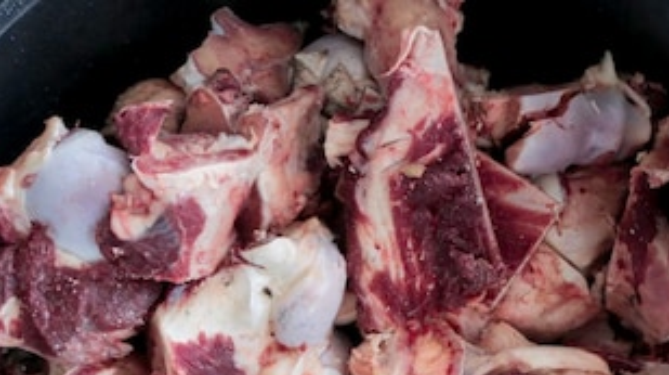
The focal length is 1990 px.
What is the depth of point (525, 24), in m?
0.805
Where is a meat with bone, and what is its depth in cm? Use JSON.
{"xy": [418, 202], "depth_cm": 74.2}
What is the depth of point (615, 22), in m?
0.781
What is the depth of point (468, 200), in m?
0.743
